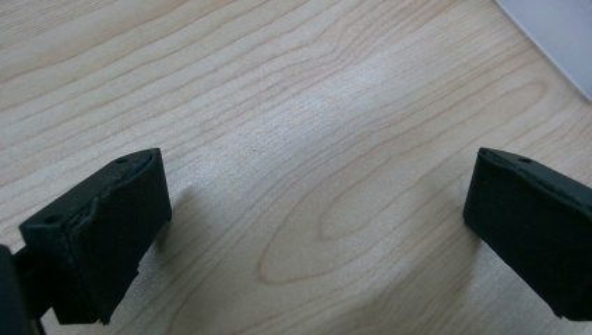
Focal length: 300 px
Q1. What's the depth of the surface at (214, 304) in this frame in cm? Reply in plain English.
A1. About 8.7 cm.

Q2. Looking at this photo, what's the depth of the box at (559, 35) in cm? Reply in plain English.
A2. It's about 12.6 cm away.

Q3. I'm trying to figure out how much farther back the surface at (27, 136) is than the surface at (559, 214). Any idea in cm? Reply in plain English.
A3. Roughly 4.6 cm farther from the camera.

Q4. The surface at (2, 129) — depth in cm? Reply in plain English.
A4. 10.7 cm or so.

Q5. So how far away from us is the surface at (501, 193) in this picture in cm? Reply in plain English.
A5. Maybe 7.3 cm.

